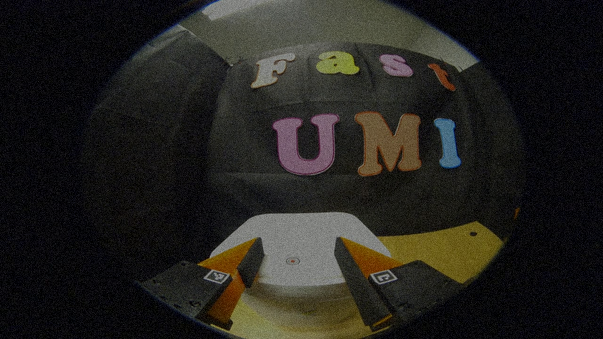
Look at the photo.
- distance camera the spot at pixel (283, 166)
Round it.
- 64cm
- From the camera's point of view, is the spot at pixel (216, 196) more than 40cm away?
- yes
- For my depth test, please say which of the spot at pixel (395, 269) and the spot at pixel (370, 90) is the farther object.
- the spot at pixel (370, 90)
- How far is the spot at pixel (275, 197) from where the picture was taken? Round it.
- 66cm
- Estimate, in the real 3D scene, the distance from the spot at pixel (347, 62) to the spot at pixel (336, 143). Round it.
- 52cm
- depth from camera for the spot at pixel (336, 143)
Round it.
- 58cm
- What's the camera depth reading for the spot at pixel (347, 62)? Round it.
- 55cm
